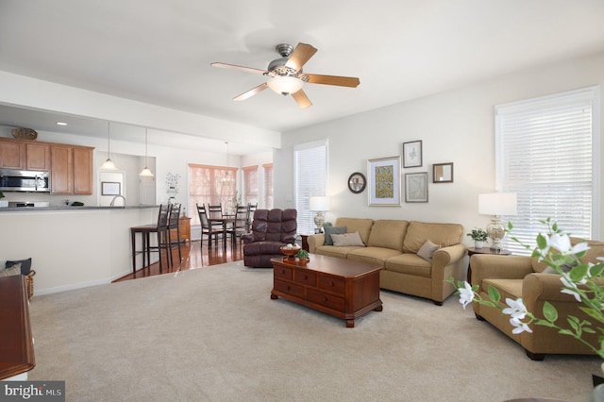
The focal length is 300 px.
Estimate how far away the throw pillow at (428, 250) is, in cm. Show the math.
Edges: (433, 242), (422, 258)
Actual span ≈ 25.0 cm
Span in pixels = √((433 - 422)² + (258 - 242)²) = 19 px
Depth = focal length · actual span / span in pixels = 300 · 25.0 / 19 = 394.7 cm
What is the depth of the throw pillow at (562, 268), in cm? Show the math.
Edges: (543, 270), (575, 265)
Actual span ≈ 27.1 cm
Span in pixels = √((575 - 543)² + (270 - 265)²) = 32 px
Depth = focal length · actual span / span in pixels = 300 · 27.1 / 32 = 254.1 cm
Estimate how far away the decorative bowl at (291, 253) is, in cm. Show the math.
Edges: (280, 249), (300, 249)
Actual span ≈ 24.1 cm
Span in pixels = 300 - 280 = 20 px
Depth = focal length · actual span / span in pixels = 300 · 24.1 / 20 = 361.5 cm
